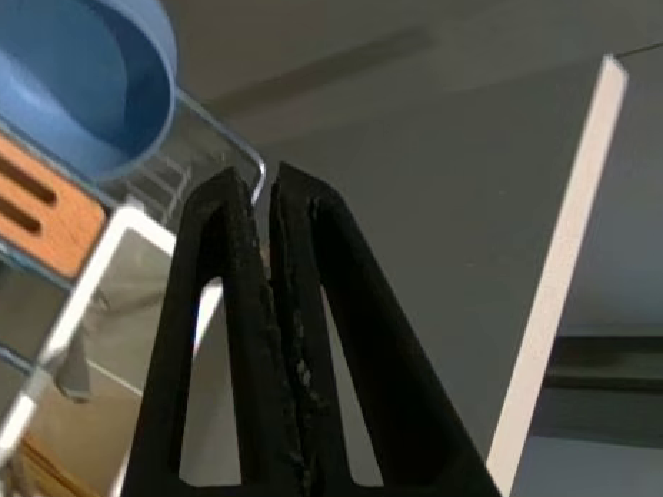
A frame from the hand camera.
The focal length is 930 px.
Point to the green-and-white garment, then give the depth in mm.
This image doesn't seem to have a green-and-white garment in it.
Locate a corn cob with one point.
This photo doesn't show any corn cob.
Estimate, in the real 3D scene, the distance from the bowl located at x=60, y=70 to the spot at x=67, y=446.
Roughly 196 mm.
